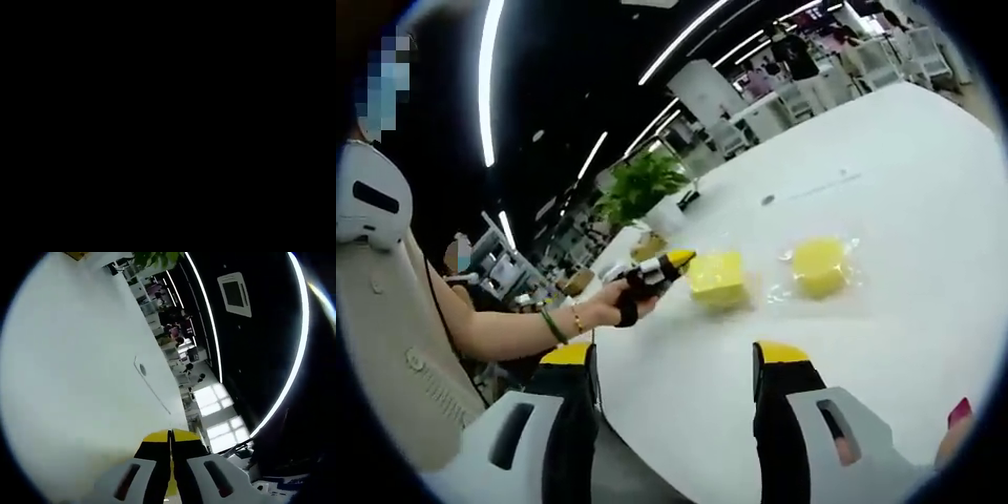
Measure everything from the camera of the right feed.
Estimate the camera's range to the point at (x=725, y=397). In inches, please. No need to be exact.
Approx. 9 in
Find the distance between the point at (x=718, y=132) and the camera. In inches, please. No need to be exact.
Approx. 120 in
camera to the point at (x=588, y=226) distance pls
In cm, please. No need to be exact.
Approx. 525 cm
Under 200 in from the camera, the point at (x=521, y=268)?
Yes
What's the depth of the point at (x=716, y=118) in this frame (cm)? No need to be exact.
Approx. 479 cm
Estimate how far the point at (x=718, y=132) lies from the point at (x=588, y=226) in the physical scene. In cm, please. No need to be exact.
Approx. 378 cm
